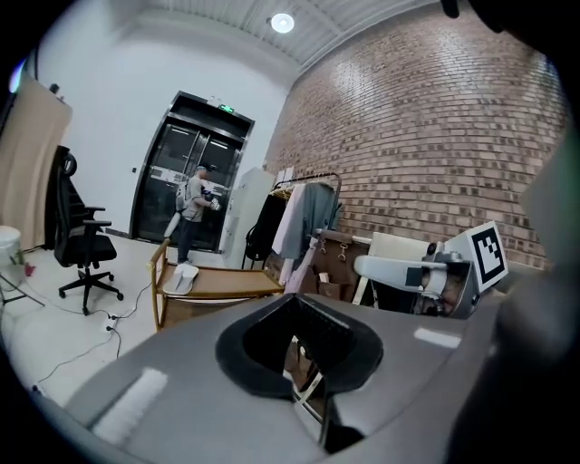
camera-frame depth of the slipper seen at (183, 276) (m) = 0.52
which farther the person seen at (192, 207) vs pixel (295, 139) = pixel (295, 139)
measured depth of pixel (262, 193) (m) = 2.32
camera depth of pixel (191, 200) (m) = 1.70
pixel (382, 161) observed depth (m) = 0.89
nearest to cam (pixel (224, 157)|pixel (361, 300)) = pixel (361, 300)
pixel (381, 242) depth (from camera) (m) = 0.39
